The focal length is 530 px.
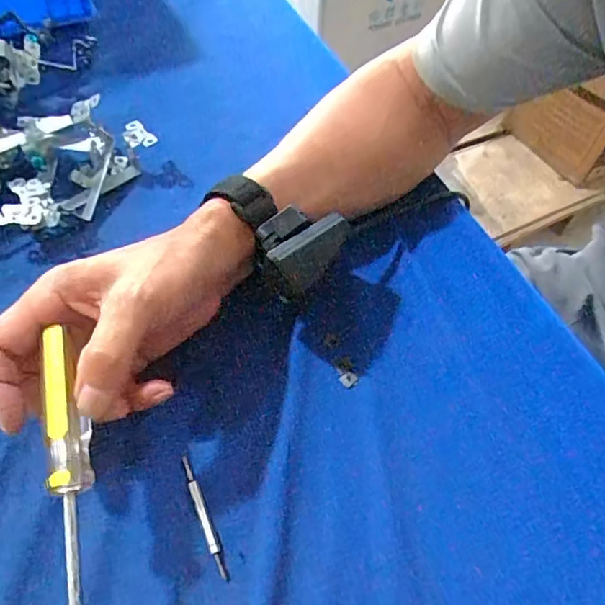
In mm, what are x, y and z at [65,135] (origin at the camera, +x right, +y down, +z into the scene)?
(-179, -127, 401)

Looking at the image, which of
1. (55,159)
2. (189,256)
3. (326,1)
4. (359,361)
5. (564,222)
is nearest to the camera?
(189,256)

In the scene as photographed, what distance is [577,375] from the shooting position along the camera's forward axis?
1.530ft

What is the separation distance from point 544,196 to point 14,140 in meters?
1.265

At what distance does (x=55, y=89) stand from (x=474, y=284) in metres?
0.398

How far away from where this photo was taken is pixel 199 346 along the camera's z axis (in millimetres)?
331

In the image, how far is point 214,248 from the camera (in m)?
0.312

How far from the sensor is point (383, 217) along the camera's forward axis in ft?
1.333

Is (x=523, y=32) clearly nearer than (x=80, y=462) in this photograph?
No

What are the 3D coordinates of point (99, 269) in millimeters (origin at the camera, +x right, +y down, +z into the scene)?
(-106, -17, 277)

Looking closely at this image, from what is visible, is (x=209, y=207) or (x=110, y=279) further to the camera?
(x=209, y=207)

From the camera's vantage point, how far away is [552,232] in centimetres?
129.5

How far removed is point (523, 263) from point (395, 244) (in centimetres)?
22.8

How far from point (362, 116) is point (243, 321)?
17.0 cm

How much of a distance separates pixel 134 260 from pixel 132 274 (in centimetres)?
1.3

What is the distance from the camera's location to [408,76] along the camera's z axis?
15.00 inches

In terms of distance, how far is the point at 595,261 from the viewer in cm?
52.7

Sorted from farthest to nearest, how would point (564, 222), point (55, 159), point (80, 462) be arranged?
point (564, 222)
point (55, 159)
point (80, 462)

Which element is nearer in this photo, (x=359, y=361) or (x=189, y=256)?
(x=189, y=256)

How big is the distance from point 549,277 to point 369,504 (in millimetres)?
307

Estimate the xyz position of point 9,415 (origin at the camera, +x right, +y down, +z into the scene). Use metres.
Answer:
(-0.141, 0.055, 0.256)

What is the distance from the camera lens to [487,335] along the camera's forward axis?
0.447 m

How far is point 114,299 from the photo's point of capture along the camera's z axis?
266 millimetres
